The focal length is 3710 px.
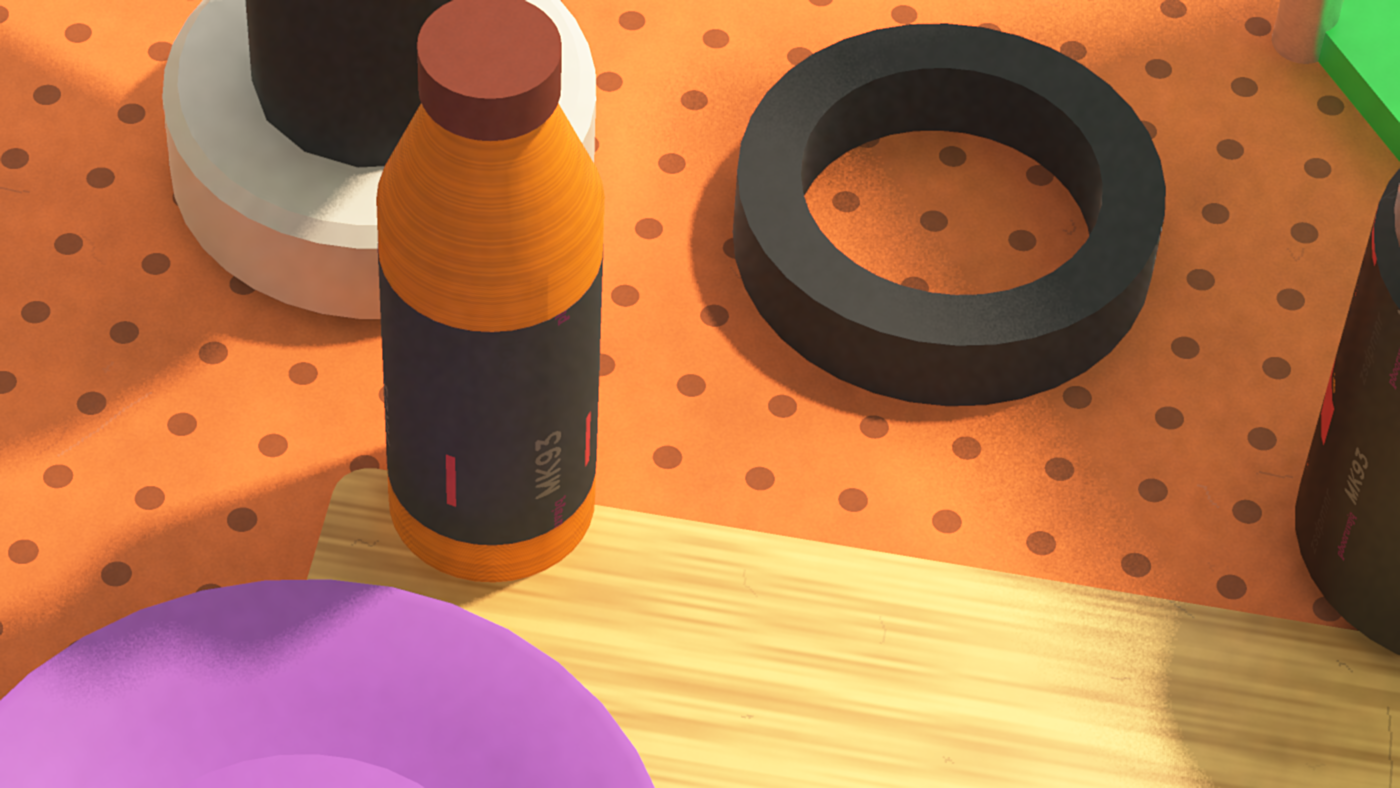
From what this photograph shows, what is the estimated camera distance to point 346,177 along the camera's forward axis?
35.76 inches

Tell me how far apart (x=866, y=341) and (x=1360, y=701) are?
0.147m

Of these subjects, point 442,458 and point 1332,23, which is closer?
point 442,458

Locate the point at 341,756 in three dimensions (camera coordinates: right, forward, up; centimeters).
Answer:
(-8.1, 84.0, -8.2)

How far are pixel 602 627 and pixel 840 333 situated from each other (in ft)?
0.319

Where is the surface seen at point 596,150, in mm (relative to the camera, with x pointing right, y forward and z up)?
(-27, 964, 63)

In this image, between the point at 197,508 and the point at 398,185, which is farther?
the point at 197,508

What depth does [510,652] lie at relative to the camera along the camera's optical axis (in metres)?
0.840

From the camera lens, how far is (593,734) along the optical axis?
82.8cm

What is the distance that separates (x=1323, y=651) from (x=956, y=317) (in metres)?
0.119

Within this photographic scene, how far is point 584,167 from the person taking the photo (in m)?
0.797

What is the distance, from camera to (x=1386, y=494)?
0.833 meters

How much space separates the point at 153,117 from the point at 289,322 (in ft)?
0.258

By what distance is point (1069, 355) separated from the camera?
0.914 meters

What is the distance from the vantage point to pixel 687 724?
855mm

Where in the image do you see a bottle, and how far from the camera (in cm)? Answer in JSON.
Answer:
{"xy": [490, 301], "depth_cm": 79.5}

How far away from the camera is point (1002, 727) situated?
858mm

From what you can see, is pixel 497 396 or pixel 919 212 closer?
pixel 497 396
